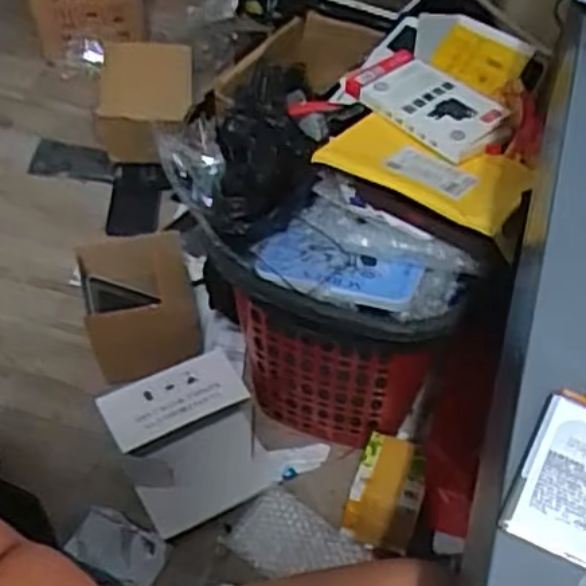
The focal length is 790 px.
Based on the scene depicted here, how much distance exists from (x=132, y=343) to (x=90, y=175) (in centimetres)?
46.0

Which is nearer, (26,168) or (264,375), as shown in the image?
(264,375)

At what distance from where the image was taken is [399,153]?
90.9cm

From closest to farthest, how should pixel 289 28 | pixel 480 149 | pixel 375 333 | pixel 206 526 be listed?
1. pixel 375 333
2. pixel 480 149
3. pixel 206 526
4. pixel 289 28

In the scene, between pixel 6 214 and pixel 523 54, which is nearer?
pixel 523 54

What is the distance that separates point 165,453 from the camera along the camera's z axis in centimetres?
112.8

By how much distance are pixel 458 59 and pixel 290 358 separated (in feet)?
1.49

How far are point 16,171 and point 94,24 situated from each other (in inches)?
13.26

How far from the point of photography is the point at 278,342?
94.4 centimetres

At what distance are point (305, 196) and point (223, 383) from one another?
1.027 feet

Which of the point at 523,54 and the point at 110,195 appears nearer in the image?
the point at 523,54

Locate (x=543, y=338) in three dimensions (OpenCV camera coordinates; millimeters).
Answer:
(116, 21, 355)

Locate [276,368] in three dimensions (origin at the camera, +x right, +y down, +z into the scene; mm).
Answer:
(-21, 99, 1015)

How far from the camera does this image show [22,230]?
4.507 feet

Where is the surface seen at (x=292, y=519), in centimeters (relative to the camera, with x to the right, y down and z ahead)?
(-0.2, 30.3, 103.2)

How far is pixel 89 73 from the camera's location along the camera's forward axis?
5.224 ft

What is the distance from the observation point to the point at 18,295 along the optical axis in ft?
4.17

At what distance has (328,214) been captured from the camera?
0.89 metres

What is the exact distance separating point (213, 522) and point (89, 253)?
427 millimetres

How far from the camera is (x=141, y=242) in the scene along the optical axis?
1.17 metres

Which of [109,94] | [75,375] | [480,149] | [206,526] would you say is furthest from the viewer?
[109,94]

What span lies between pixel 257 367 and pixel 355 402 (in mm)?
144

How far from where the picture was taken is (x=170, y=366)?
1.11 meters
